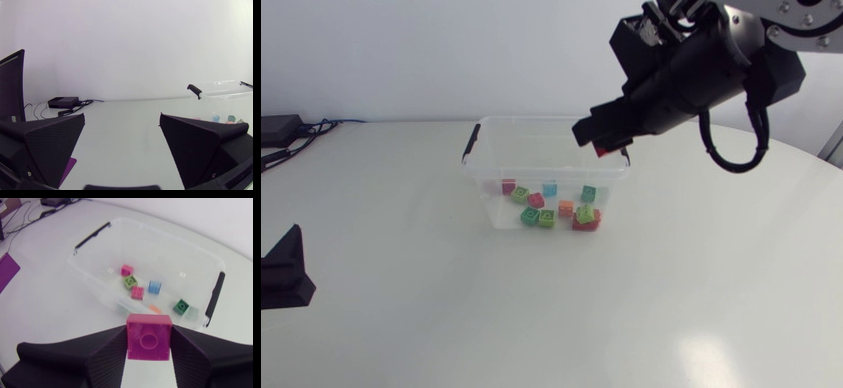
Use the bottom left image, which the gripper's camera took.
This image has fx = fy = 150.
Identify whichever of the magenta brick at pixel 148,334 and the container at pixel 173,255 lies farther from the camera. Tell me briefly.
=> It's the container.
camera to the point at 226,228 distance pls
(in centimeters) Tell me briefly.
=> 47.5 cm.
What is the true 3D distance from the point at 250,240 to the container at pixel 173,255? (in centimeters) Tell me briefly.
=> Close to 41.9 cm.
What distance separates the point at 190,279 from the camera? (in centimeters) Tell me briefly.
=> Estimated at 34.3 cm.
